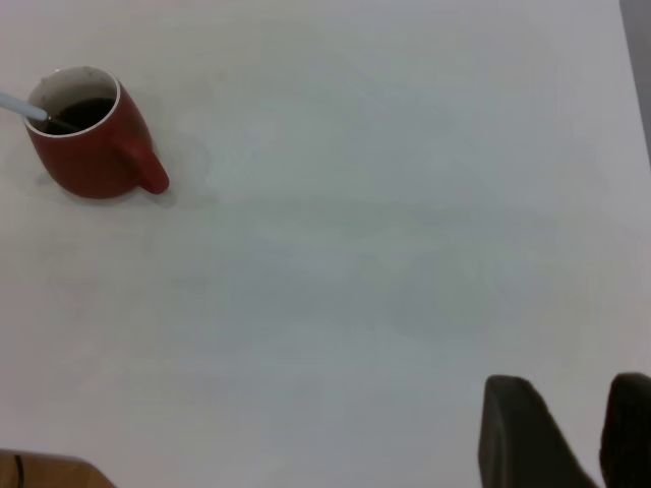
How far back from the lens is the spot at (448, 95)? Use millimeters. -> Approximately 637 mm.
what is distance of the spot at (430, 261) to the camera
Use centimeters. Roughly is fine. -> I'd estimate 54 cm.
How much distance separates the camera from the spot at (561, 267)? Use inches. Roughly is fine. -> Roughly 21 in from the viewpoint.
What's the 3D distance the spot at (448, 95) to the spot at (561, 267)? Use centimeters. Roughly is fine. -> About 22 cm.
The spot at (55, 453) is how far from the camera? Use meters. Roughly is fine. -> I'd estimate 0.47 m.
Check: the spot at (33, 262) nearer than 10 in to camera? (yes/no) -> No.
